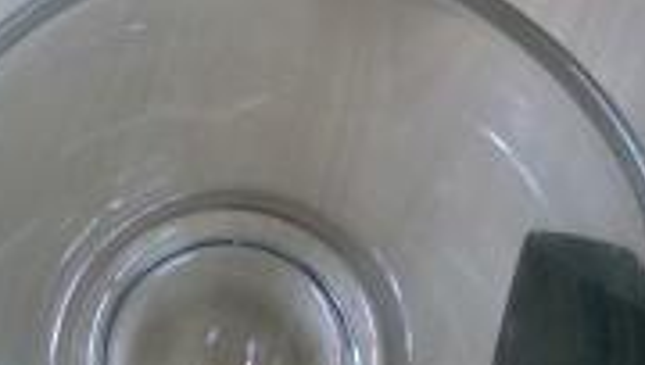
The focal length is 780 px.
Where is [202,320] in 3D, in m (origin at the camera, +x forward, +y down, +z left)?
(0.136, 0.025, 0.021)

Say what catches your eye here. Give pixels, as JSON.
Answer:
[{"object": "clear glass", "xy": [274, 302]}]

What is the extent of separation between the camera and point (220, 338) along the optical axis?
13.6cm

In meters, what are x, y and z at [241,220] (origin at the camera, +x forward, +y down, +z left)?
(0.135, 0.007, 0.014)

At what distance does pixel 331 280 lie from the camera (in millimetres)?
136

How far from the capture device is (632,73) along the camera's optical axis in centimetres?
19.1

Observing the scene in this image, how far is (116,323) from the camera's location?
0.437 feet

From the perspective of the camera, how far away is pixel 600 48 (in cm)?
19.1

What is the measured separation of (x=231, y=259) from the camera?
13.7 cm

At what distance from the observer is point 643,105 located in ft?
0.623

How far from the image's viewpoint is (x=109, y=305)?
0.132 metres
